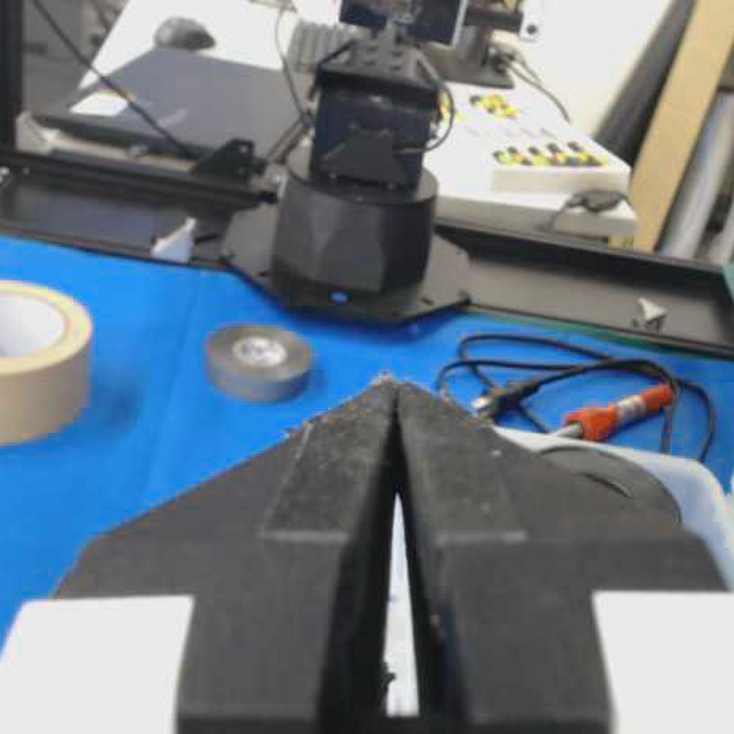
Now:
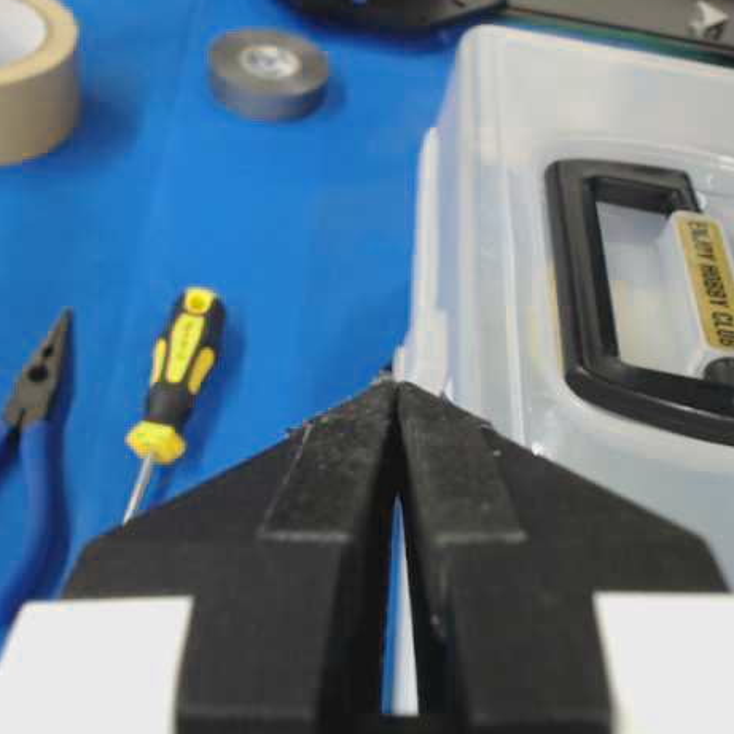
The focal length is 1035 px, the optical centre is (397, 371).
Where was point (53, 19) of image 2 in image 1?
[71, 318]
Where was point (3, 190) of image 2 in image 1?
[14, 465]
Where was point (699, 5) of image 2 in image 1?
[640, 302]
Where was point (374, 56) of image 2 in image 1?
[352, 347]
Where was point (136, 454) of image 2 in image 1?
hidden
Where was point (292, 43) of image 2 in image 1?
[280, 336]
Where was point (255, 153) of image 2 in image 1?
[244, 431]
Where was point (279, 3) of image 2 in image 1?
[267, 303]
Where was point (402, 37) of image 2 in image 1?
[376, 330]
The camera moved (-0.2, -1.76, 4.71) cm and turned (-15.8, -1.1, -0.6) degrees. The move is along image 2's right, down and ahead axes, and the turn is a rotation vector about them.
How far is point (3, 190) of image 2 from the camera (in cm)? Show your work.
In image 1: (14, 465)
Lens distortion: small
Corrected for the turn = (14, 465) rotated by (15.8, 1.1, 0.6) degrees = (32, 173)
Shift in x = 32 - 3 = 29 px
Pixels from centre = 32 - 397 = -365 px
Depth = (focal length * move right - pixels from centre * move ahead) / shift = (1035 * (-0.2) - (-365) * 4.71) / 29 = (-207 - (-1719.15)) / 29 = 1512.15 / 29 = 52.1 cm
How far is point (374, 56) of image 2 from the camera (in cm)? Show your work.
In image 1: (352, 347)
Lens distortion: small
Corrected for the turn = (352, 347) rotated by (15.8, 1.1, 0.6) degrees = (372, 52)
Shift in y = 52 - 56 = -4 px, too small to triangulate
Depth ≈ 66.9 cm
